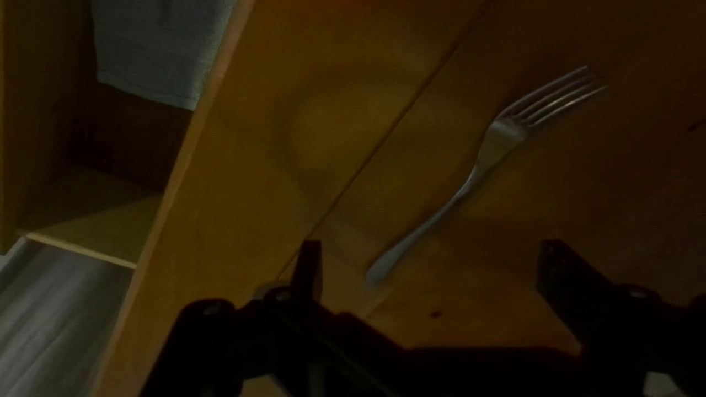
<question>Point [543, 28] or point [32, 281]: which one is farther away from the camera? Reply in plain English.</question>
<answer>Point [32, 281], I'd say.</answer>
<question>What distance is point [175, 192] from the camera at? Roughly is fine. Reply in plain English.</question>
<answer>Point [175, 192] sits about 23 centimetres away.</answer>
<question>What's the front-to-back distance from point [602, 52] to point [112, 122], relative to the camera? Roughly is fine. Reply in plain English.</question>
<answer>About 31 centimetres.</answer>
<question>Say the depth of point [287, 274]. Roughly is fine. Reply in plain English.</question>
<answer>Roughly 28 centimetres.</answer>
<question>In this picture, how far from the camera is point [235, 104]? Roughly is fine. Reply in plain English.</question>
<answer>The depth is 19 centimetres.</answer>
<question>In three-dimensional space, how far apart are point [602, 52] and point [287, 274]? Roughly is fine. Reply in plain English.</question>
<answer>The distance is about 22 centimetres.</answer>
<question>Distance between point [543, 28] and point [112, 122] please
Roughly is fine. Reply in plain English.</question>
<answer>About 49 centimetres.</answer>
